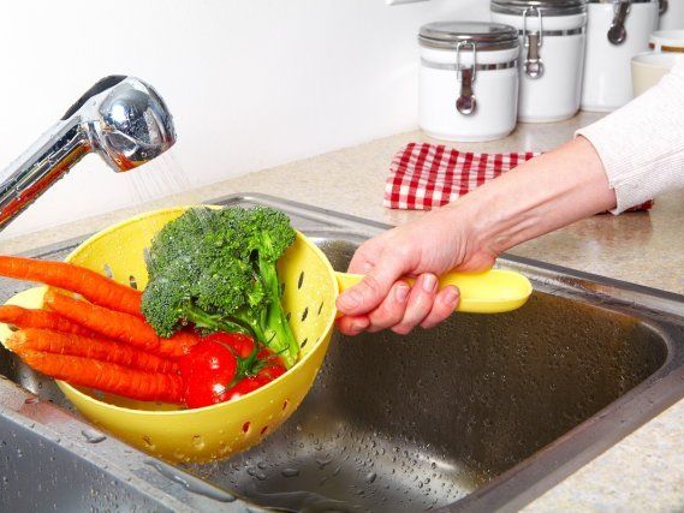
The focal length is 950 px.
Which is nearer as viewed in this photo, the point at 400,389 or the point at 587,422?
the point at 587,422

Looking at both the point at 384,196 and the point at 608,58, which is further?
the point at 608,58

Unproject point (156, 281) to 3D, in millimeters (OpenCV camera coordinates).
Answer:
(-168, 23, 861)

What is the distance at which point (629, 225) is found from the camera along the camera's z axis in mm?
1260

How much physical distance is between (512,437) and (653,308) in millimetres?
218

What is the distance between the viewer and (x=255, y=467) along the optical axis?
1120 mm

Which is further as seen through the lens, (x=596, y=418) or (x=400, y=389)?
(x=400, y=389)

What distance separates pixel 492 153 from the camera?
159 centimetres

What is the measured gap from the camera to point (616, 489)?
68 centimetres

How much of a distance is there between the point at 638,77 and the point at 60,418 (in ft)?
3.48

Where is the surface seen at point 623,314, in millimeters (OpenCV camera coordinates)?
(285, 58, 969)

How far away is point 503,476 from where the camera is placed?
70cm

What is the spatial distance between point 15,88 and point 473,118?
783 mm

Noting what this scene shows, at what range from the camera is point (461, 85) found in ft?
5.25

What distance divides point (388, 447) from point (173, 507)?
53 cm

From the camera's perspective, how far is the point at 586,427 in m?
0.77

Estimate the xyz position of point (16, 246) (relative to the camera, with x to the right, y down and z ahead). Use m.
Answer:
(-0.41, -0.01, 1.19)

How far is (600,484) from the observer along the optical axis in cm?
68

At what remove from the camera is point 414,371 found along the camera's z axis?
45.0 inches

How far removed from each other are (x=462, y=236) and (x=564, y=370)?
0.61ft

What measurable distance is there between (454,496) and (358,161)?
639 mm

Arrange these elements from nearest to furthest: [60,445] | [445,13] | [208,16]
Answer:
[60,445] < [208,16] < [445,13]

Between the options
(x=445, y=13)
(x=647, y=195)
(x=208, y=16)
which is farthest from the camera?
(x=445, y=13)
